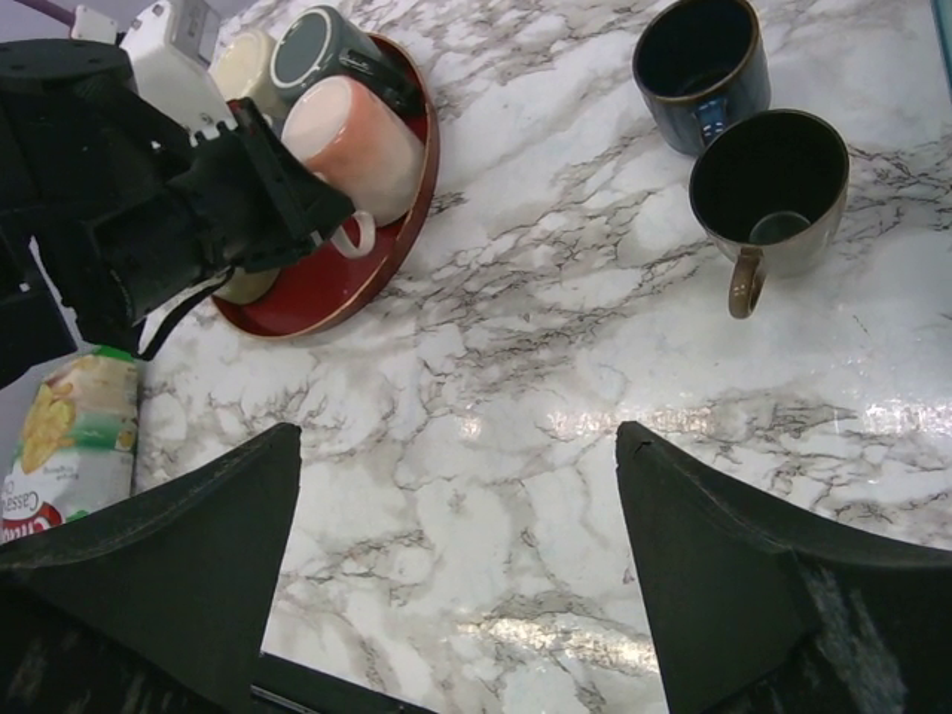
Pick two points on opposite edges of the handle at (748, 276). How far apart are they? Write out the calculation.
True span ≈ 3.3 cm
Endpoints: (737, 317), (756, 248)
Span in the image = √((756 − 737)² + (317 − 248)²) = 72 px
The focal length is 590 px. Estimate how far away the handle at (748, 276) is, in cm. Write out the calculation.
Depth = focal length × true span / span in the image = 590 × 3.3 / 72 = 27.0 cm
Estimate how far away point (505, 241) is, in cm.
44.1
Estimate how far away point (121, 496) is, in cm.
61.2
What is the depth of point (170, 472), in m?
0.61
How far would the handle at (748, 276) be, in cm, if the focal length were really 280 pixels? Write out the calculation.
Depth = focal length × true span / span in the image = 280 × 3.3 / 72 = 12.8 cm
